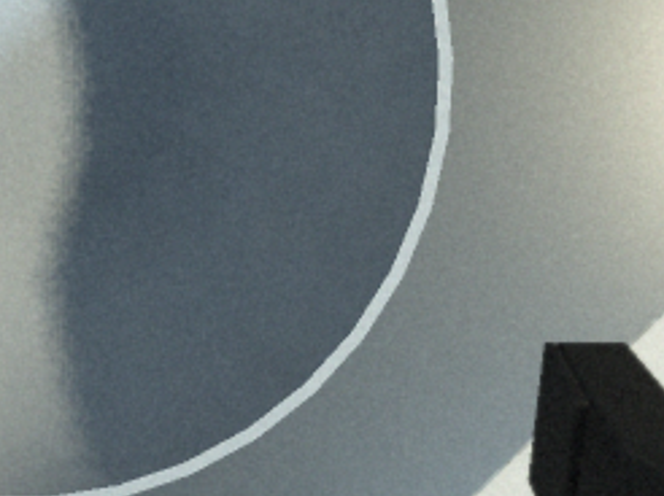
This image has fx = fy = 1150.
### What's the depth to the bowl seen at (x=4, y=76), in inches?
Somewhere near 11.6 in.

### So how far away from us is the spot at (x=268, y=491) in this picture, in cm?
It's about 32.6 cm away.

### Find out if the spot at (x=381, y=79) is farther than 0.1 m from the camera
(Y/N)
Y

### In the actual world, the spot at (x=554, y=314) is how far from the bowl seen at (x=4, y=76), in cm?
Roughly 16.6 cm in a straight line.

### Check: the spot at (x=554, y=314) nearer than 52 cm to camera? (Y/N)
Y

